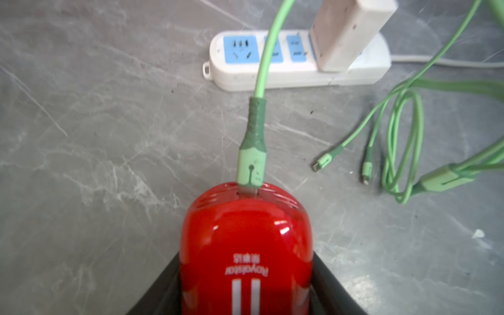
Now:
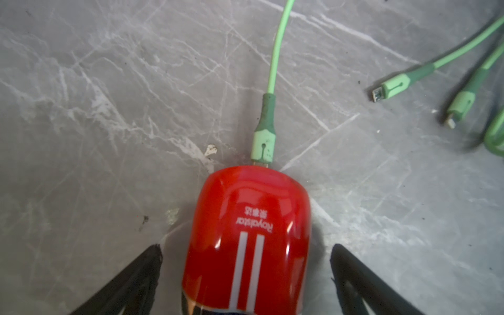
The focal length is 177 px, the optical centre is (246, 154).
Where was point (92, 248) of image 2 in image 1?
[128, 300]
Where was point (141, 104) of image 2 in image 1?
[168, 185]
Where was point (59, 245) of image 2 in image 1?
[101, 301]
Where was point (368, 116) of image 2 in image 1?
[313, 179]
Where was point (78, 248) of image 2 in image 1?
[116, 302]
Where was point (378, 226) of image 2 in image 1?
[333, 253]
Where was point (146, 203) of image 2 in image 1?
[171, 257]
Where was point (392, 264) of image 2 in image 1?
[348, 281]
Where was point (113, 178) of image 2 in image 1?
[147, 240]
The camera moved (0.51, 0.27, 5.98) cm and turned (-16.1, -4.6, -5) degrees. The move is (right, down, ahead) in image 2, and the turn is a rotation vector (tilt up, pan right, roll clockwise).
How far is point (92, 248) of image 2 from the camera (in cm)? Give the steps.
Same point in image 1: (128, 300)
Lens distortion: small, but non-square pixels can throw off triangulation
Depth ≈ 10.2 cm
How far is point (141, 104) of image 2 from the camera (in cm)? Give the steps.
Same point in image 1: (168, 185)
Lens distortion: small
Without the rotation = (168, 185) rotated by (16.1, 4.6, 5) degrees = (185, 129)
Disparity in x = 185 - 141 = 44 px
Pixels from centre = 185 - 246 = -61 px
Depth = (focal length · move right - pixels from centre · move ahead) / disparity = (177 · 0.51 - (-61) · 5.98) / 44 = (90.27 - (-364.78)) / 44 = 455.05 / 44 = 10.3 cm
